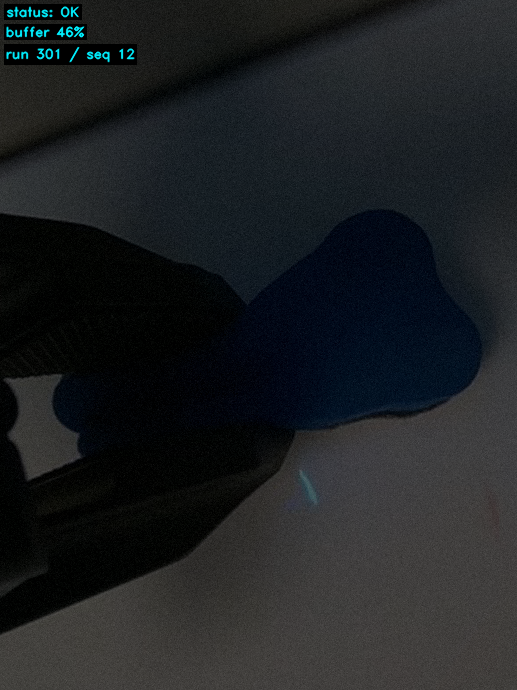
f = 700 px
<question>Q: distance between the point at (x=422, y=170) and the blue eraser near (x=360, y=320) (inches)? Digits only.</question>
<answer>2.3</answer>
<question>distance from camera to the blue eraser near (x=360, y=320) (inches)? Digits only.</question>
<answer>4.6</answer>
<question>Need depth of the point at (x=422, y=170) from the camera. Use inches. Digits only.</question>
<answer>6.3</answer>
